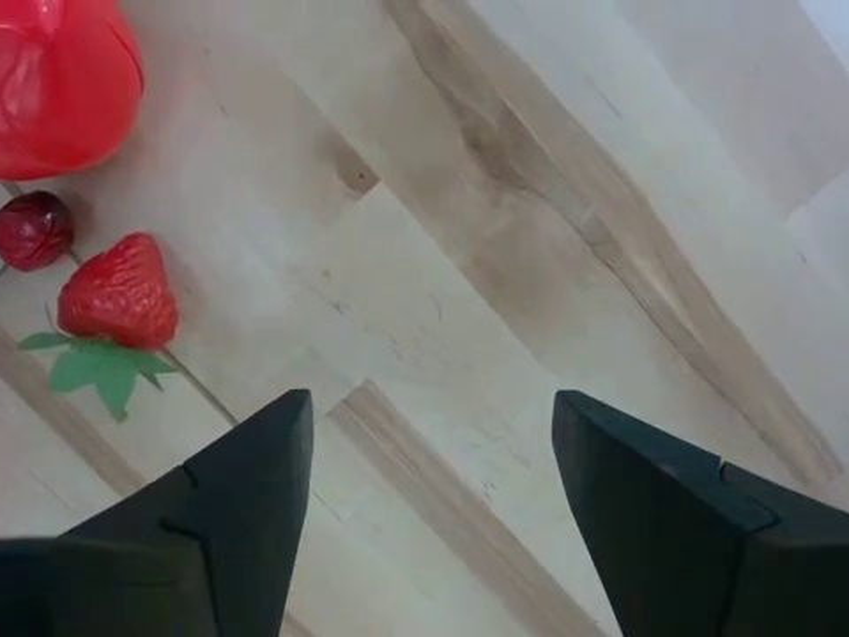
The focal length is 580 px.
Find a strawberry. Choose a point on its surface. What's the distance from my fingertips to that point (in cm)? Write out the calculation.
Where the fingertips would meet: at (449, 414), depth ≈ 10.9 cm
Strawberry: at (122, 292), depth ≈ 15.4 cm
Ahead = object depth - fingertip depth = 15.4 - 10.9 = 4.5 cm
Right of the fingertips ≈ -8.3 cm
Down from the fingertips ≈ -2.5 cm
Distance = √(ahead² + right² + down²) = √(4.5² + (-8.3)² + (-2.5)²) = 9.8 cm
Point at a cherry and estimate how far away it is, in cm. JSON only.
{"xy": [30, 232], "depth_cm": 15.9}
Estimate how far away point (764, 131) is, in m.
0.180
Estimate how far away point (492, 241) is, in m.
0.182
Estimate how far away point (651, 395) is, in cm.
19.0
